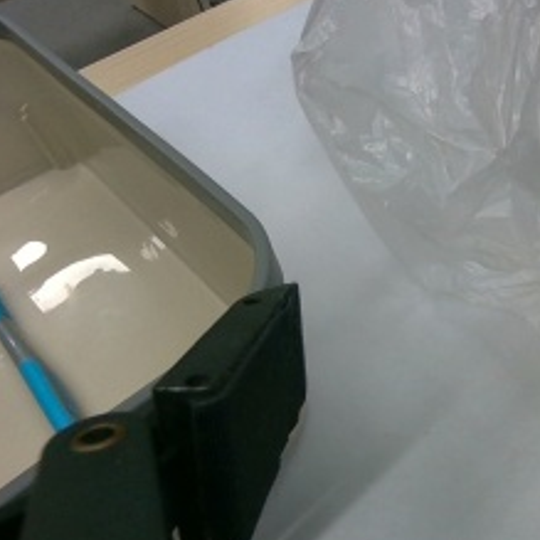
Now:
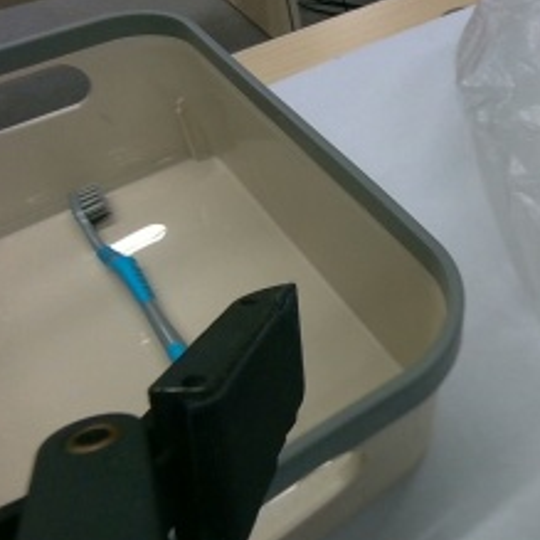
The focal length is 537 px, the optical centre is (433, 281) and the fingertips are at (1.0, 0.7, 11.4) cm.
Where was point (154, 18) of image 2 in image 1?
out of view
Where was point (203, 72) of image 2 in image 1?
[37, 75]
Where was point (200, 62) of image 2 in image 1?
[30, 64]
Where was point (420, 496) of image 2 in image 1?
[300, 477]
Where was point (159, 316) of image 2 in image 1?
[10, 335]
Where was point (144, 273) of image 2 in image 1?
out of view
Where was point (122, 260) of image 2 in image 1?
out of view
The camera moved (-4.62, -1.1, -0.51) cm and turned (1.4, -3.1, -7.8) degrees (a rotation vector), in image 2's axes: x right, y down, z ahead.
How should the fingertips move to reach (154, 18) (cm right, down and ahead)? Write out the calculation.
In image 1: out of view, so can't triangulate
Depth: about 27.6 cm
Right of the camera: about -14.5 cm
Down from the camera: about -13.7 cm
From the fingertips = (right, down, depth) - fingertips = (-14.5, -13.7, 27.6) - (1.0, 0.7, 11.4) = (-15.5, -14.4, 16.2) cm
Between the fingers? no
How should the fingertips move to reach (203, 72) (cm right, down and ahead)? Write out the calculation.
In image 1: (37, 75)
Lens distortion: small
Corrected for the turn = (37, 75) rotated by (-1.4, 3.1, 7.8) degrees = (112, 49)
Parallax in x = 112 - 203 = -91 px
Pixels from centre = 112 - 433 = -321 px
Depth = (focal length * move right - pixels from centre * move ahead) / parallax = (537 * (-4.62) - (-321) * (-0.51)) / (-91) = (-2480.94 - 163.71) / (-91) = -2644.65 / (-91) = 29.1 cm
Right of the camera = (x - centre x) * depth / focal length = (203 - 433) * 29.1 / 537 = -12.5 cm
Down from the camera = (y - centre y) * depth / focal length = (72 - 281) * 29.1 / 537 = -11.3 cm
From the fingertips = (right, down, depth) - fingertips = (-12.5, -11.3, 29.1) - (1.0, 0.7, 11.4) = (-13.5, -12.0, 17.7) cm
Between the fingers? no
